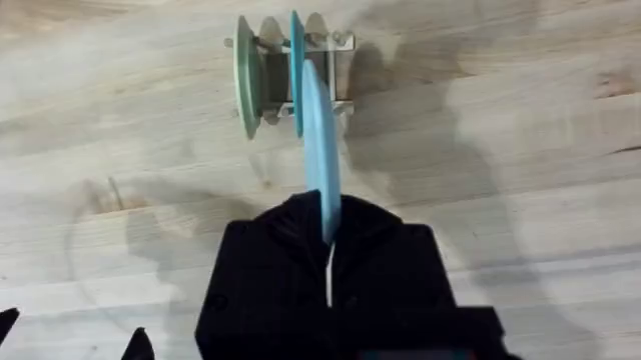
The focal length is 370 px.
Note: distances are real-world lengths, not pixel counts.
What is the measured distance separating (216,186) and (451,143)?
281 millimetres

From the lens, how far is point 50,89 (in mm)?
446

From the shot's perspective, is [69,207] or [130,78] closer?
[130,78]

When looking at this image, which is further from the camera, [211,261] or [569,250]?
[211,261]

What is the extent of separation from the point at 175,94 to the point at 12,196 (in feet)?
0.919

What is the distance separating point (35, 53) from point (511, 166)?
0.568 m

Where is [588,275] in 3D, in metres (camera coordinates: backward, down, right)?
(-0.424, 0.117, 0.305)

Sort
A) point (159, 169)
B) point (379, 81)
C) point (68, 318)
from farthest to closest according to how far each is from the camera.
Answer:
point (68, 318)
point (159, 169)
point (379, 81)

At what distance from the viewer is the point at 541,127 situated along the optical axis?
390mm

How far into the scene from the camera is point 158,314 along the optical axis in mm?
509

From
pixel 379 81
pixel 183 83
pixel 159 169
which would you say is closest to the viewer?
pixel 379 81

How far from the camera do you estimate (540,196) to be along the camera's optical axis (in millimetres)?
408

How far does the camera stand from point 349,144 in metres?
0.419

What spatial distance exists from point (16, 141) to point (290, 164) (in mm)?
359

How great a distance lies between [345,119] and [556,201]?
0.828ft

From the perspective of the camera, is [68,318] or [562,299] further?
[68,318]

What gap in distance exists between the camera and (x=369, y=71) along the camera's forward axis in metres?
0.396

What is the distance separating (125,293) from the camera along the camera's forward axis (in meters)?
0.507

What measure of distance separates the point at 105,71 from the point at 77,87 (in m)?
0.044

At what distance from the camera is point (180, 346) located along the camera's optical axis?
51.9 cm

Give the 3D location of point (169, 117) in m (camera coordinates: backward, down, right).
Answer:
(-0.436, -0.068, -0.185)

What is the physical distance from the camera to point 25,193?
487mm

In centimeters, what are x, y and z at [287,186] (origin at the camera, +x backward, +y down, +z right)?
(-44.0, 1.4, -4.4)
